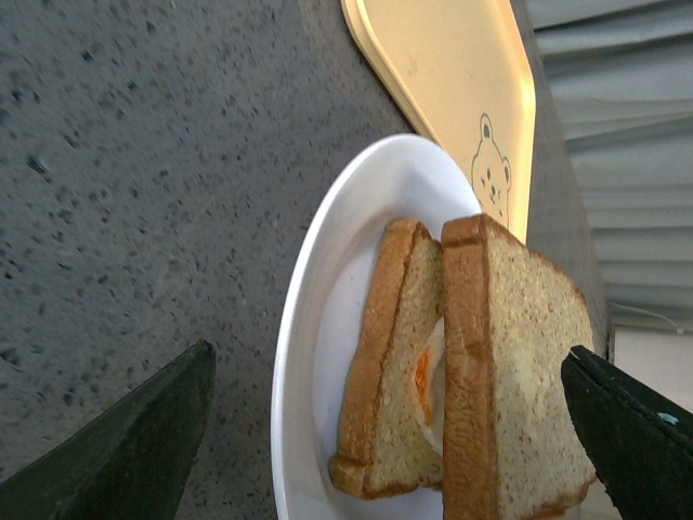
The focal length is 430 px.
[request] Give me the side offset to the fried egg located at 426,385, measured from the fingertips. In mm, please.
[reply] Right 26mm
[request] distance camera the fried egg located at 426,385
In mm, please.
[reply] 188mm
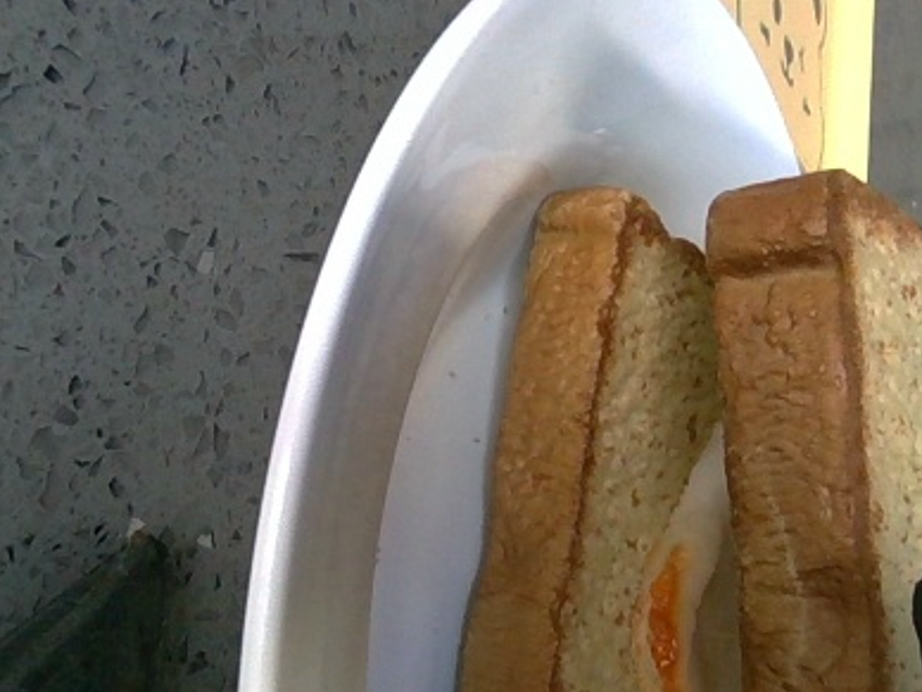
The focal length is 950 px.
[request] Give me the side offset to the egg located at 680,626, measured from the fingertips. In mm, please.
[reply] Right 30mm
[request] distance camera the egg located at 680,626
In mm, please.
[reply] 153mm
